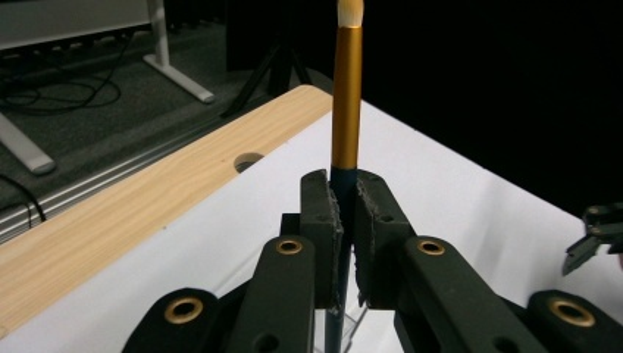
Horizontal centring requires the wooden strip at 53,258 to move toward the right.
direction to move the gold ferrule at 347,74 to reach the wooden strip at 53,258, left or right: left
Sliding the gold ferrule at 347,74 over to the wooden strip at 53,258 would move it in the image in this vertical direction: down.
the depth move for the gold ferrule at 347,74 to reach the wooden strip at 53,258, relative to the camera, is farther
